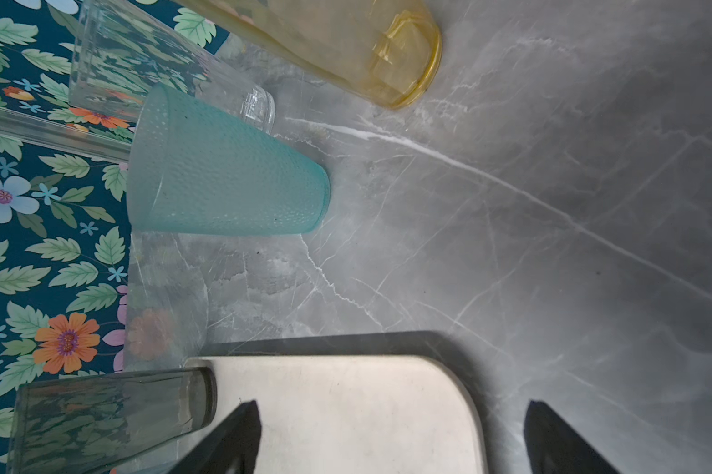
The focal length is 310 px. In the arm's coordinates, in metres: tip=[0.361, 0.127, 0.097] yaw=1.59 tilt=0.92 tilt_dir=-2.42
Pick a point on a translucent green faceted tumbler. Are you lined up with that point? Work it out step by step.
Translucent green faceted tumbler: pixel (216, 179)
Going straight down, the gripper lands at: (490, 373)
Offset right in the picture ≈ -0.113 m
Offset up in the picture ≈ 0.097 m
Picture right, in the arm's axes = (cos(yaw), sin(yaw)) = (cos(1.59), sin(1.59)) = (-0.019, 1.000)
Picture up, in the arm's axes = (-sin(yaw), cos(yaw)) = (-1.000, -0.019)
Move = offset right * picture right + offset up * picture up = -0.113 * (-0.019, 1.000) + 0.097 * (-1.000, -0.019) = (-0.095, -0.115) m
Goal = tip + move = (0.361, 0.127) + (-0.095, -0.115) = (0.266, 0.012) m
Length of the move = sqrt((-0.095)^2 + (-0.115)^2) = 0.149 m
Lined up (within 0.02 m)? 0.149 >= 0.02, so no
